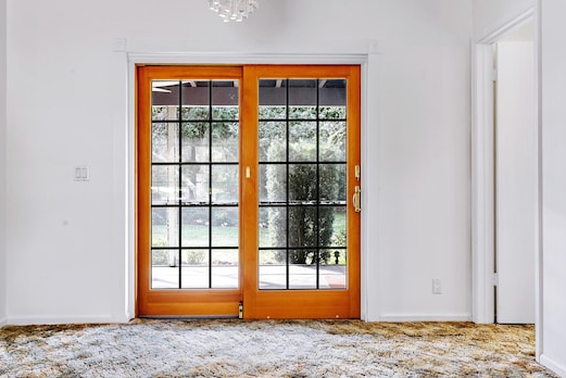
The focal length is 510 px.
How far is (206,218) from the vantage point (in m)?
3.96

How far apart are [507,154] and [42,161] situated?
3374mm

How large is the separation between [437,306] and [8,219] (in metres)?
3.21

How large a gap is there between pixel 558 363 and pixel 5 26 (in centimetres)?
416

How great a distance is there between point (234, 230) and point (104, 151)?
113 centimetres

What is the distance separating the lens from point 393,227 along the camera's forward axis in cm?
384

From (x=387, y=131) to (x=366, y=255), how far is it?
0.93 metres

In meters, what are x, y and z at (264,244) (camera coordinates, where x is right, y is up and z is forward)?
(-0.14, -0.43, 3.94)

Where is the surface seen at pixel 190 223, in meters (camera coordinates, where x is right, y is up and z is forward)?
(-0.71, -0.26, 3.95)

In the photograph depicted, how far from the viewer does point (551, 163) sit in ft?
9.36

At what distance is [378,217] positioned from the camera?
3.83 meters

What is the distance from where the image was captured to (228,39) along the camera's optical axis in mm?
3776

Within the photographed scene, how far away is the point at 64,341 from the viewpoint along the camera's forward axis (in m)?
3.29

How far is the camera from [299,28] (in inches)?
150

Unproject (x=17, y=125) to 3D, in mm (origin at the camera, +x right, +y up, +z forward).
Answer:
(-1930, 463, 3674)

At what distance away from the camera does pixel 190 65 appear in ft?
12.9

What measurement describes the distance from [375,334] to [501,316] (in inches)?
38.4

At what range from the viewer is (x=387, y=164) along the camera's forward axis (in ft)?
12.6
